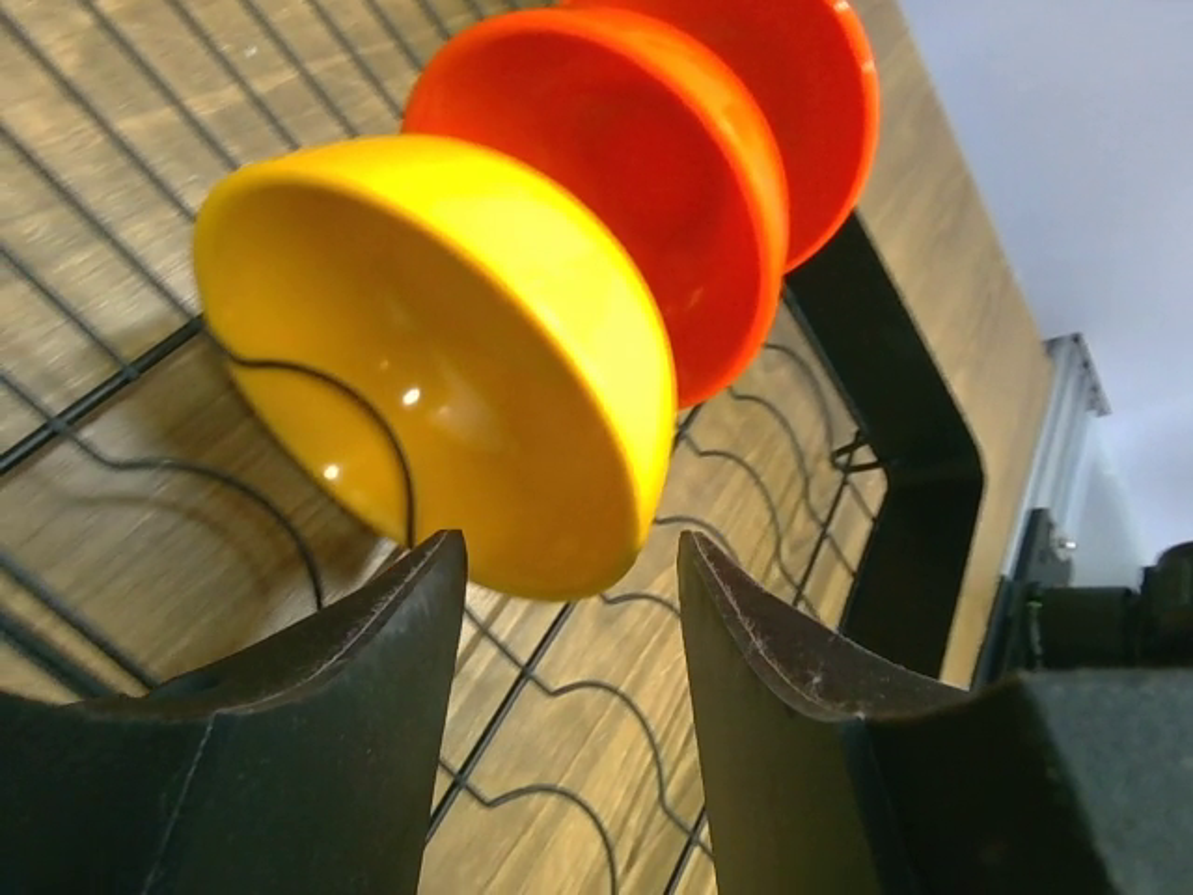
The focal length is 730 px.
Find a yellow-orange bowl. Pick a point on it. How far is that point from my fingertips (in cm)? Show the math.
Where the fingertips would meet: at (570, 548), depth ≈ 14.9 cm
Yellow-orange bowl: at (524, 284), depth ≈ 11.8 cm
Forward = object depth - fingertip depth = 11.8 - 14.9 = -3.1 cm
Right of the fingertips ≈ -0.6 cm
Down from the fingertips ≈ -4.6 cm
Straight-line distance = √(forward² + right² + down²) = √((-3.1)² + (-0.6)² + (-4.6)²) = 5.6 cm
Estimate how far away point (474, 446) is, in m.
0.183
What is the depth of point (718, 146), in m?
0.158
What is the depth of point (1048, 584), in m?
0.540
